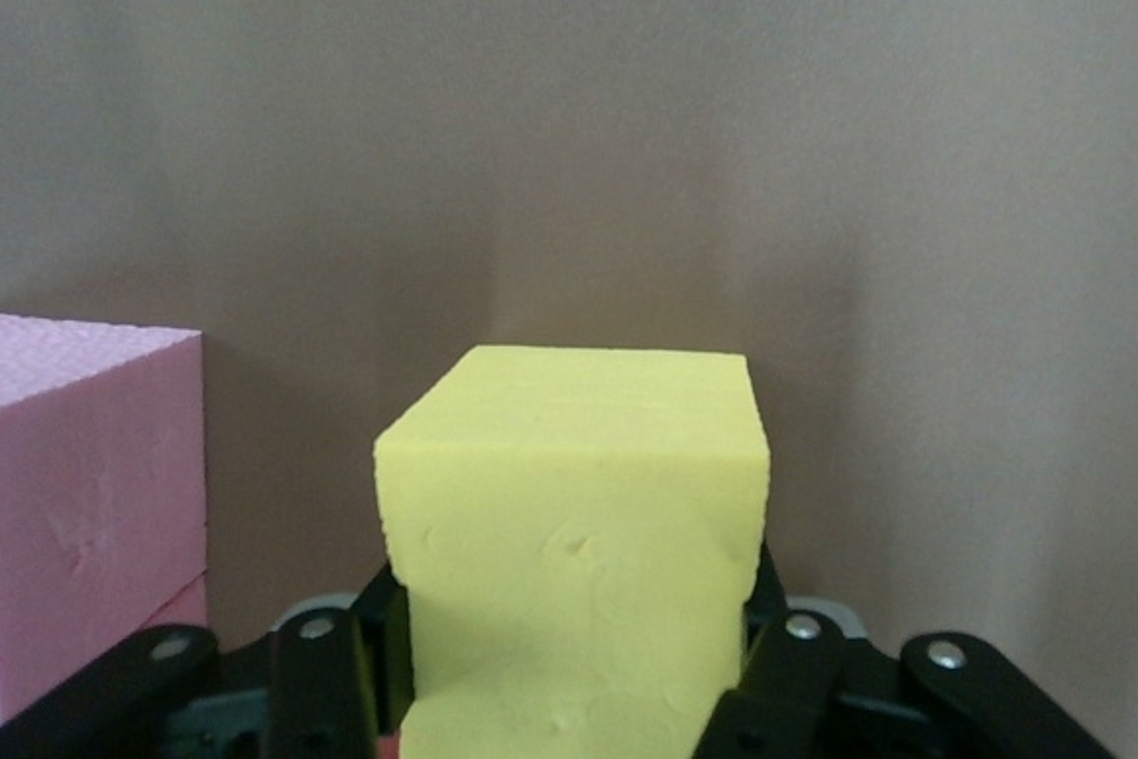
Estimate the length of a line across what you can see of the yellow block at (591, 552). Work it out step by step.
Actual span: about 5.9 cm
Edge pixels: (390, 552), (757, 552)
Span in pixels = 757 - 390 = 367 px
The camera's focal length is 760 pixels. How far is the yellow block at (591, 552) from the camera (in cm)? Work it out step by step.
Depth = focal length * actual span / span in pixels = 760 * 5.9 / 367 = 12.2 cm
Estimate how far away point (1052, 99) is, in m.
0.160
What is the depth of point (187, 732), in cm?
10.1
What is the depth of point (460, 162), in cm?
17.0
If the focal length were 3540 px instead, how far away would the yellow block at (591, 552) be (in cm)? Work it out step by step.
Depth = focal length * actual span / span in pixels = 3540 * 5.9 / 367 = 56.9 cm
